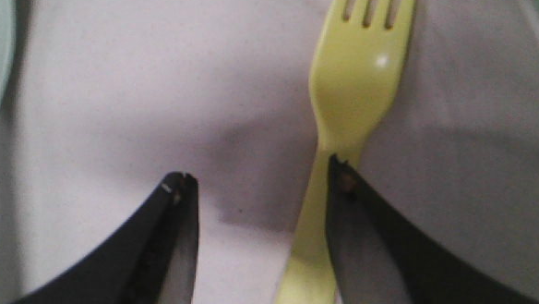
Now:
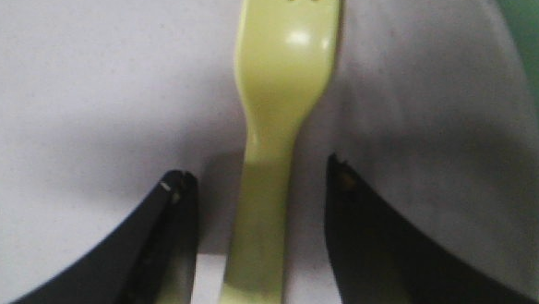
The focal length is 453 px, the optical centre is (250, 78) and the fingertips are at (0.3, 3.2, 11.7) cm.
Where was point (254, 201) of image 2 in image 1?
[320, 198]
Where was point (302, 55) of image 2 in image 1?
[372, 75]
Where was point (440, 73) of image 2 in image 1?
[492, 99]
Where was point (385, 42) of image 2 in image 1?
[445, 69]
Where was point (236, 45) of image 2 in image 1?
[313, 62]
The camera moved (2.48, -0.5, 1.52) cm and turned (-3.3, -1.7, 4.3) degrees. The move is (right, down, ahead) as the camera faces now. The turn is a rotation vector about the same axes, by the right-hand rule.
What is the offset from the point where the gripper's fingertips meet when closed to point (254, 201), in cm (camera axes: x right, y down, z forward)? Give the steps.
In image 1: (320, 198)
Lens distortion: small
Without the rotation = (320, 198) rotated by (3.3, 1.7, -4.3) degrees = (341, 165)
Shift in x = 341 - 254 = 87 px
Pixels from centre = 341 - 250 = 91 px
Depth = (focal length * move right - pixels from centre * move ahead) / shift = (453 * 2.48 - 91 * 1.52) / 87 = (1123.44 - 138.32) / 87 = 985.12 / 87 = 11.3 cm
Right of the camera = (x - centre x) * depth / focal length = (254 - 250) * 11.3 / 453 = 0.1 cm
Down from the camera = (y - centre y) * depth / focal length = (201 - 78) * 11.3 / 453 = 3.1 cm
Offset = (right, down, depth) - fingertips = (0.1, 3.1, 11.3) - (0.3, 3.2, 11.7) = (-0.2, -0.1, -0.4) cm
Would closing now pinch that exact spot? yes
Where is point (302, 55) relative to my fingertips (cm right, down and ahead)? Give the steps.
In image 1: (372, 75)
Lens distortion: small
Without the rotation = (372, 75) rotated by (3.3, 1.7, -4.3) degrees = (385, 39)
Shift in x = 385 - 302 = 83 px
Pixels from centre = 385 - 250 = 135 px
Depth = (focal length * move right - pixels from centre * move ahead) / shift = (453 * 2.48 - 135 * 1.52) / 83 = (1123.44 - 205.2) / 83 = 918.24 / 83 = 11.1 cm
Right of the camera = (x - centre x) * depth / focal length = (302 - 250) * 11.1 / 453 = 1.3 cm
Down from the camera = (y - centre y) * depth / focal length = (55 - 78) * 11.1 / 453 = -0.6 cm
Offset = (right, down, depth) - fingertips = (1.3, -0.6, 11.1) - (0.3, 3.2, 11.7) = (1.0, -3.8, -0.6) cm
Would closing now pinch that exact spot? no
